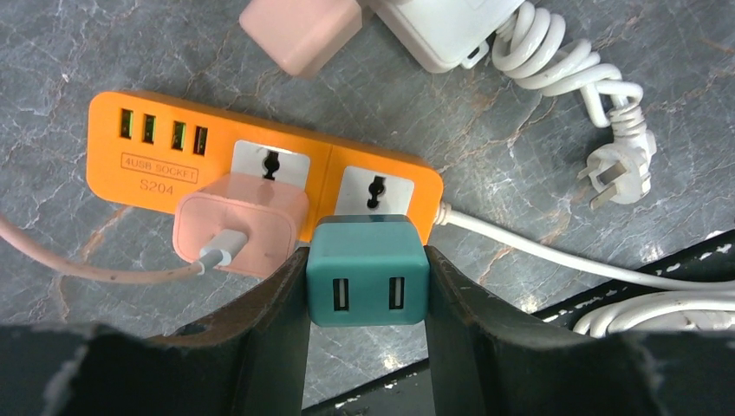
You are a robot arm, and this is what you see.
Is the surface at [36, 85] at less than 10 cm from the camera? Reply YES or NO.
NO
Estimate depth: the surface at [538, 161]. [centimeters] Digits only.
20.9
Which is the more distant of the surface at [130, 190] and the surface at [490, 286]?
surface at [490, 286]
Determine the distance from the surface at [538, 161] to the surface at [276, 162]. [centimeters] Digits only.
14.2
